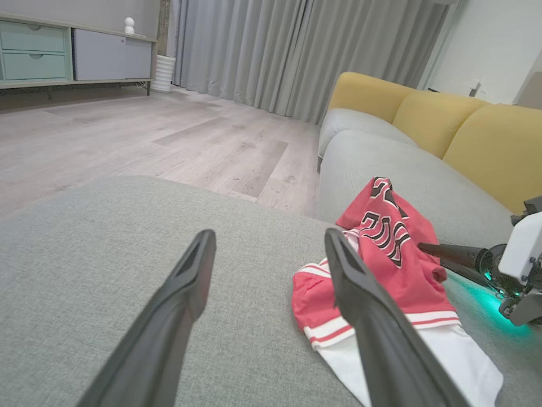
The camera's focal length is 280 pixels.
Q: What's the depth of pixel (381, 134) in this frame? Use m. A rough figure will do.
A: Approx. 1.6 meters.
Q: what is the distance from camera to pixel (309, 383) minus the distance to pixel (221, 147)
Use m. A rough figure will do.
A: Approx. -1.6 meters.
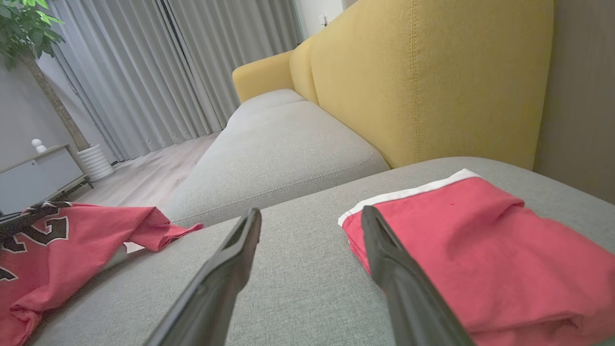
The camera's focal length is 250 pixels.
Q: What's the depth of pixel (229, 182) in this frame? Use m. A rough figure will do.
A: Approx. 0.6 meters.
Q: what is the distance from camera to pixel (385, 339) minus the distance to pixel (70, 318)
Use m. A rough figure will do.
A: Approx. -0.1 meters.
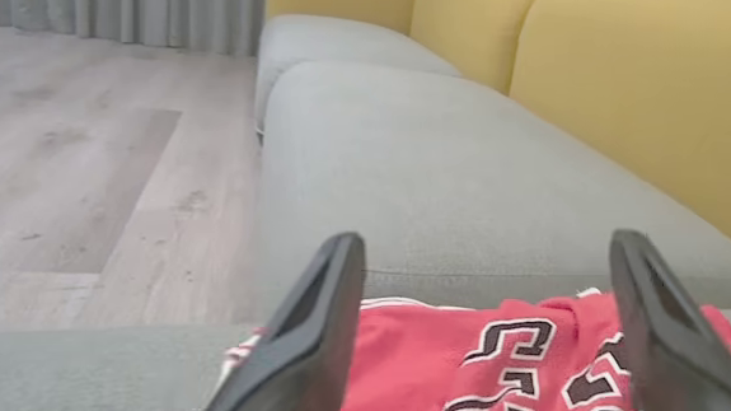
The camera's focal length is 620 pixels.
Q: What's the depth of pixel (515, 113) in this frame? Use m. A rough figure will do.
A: Approx. 1.2 meters.
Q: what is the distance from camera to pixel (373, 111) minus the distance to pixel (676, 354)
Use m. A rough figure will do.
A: Approx. 0.9 meters.
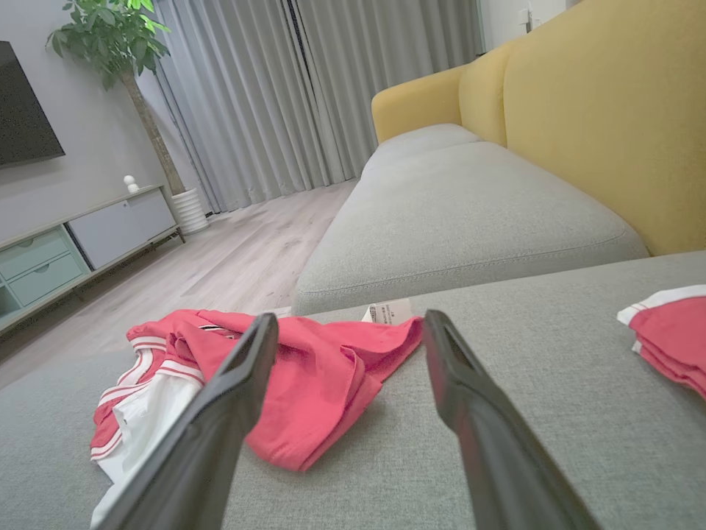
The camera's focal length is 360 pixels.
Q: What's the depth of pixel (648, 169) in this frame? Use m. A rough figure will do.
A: Approx. 0.5 meters.
